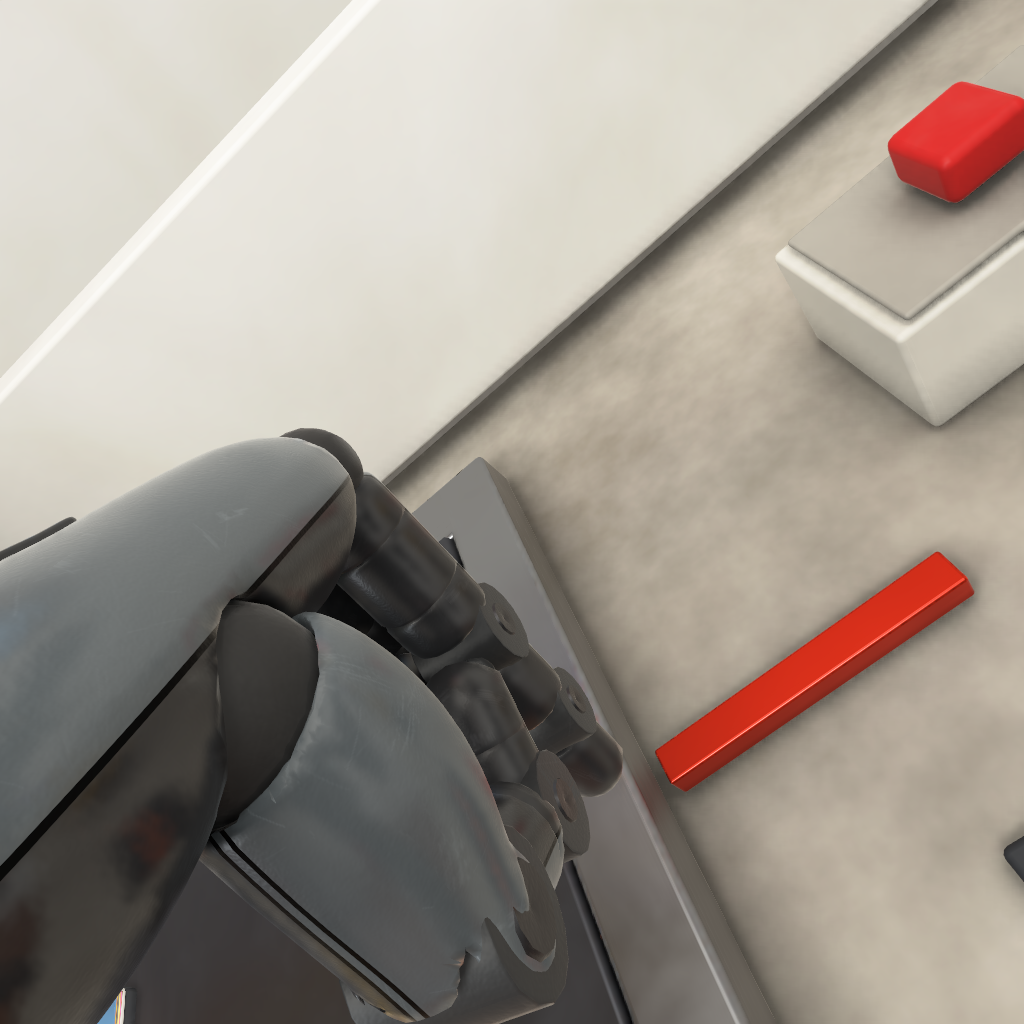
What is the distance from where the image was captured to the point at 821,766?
1.288 feet

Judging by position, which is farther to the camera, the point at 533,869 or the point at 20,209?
the point at 20,209

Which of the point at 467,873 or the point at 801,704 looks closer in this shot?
the point at 467,873

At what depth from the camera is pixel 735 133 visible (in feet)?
2.072

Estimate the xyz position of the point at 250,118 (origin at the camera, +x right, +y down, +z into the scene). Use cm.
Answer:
(-18.1, -27.2, 54.7)

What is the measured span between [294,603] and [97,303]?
566mm

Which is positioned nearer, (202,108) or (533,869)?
(533,869)

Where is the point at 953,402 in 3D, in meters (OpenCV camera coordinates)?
(0.243, -0.060, 0.436)

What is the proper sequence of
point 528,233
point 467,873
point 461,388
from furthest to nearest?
1. point 461,388
2. point 528,233
3. point 467,873

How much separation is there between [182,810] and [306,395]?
0.623 m

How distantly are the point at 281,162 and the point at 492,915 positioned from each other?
56.1 centimetres

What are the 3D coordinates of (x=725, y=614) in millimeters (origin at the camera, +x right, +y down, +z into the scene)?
(127, 61, 470)

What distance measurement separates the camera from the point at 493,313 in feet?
2.183

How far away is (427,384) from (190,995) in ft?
1.579

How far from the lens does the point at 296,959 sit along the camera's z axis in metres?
0.481

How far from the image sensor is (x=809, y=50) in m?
0.608

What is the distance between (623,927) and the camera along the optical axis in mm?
370

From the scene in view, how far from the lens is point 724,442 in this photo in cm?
53.8

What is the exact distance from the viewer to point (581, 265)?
0.662m

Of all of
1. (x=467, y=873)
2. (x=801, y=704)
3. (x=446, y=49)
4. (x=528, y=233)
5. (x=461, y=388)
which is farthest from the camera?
(x=461, y=388)

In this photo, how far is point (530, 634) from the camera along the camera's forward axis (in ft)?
1.644

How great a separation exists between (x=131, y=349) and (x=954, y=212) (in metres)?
0.550

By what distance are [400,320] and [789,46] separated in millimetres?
364
